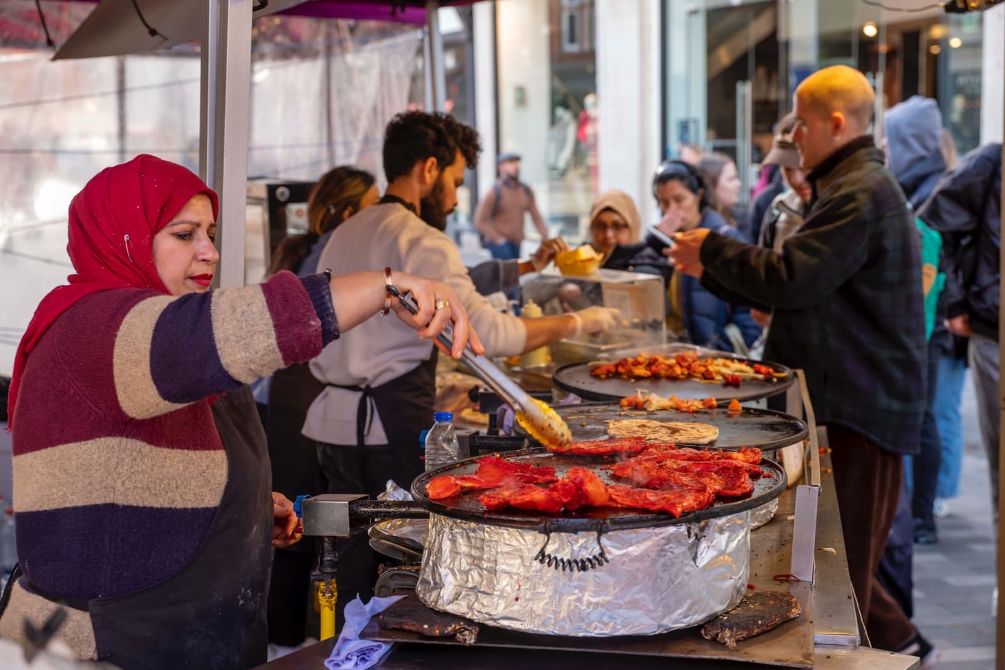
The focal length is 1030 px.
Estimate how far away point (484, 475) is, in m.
1.940
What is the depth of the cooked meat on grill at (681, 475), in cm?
192.1
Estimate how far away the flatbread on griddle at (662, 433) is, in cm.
260.4
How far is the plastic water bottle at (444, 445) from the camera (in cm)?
266.0
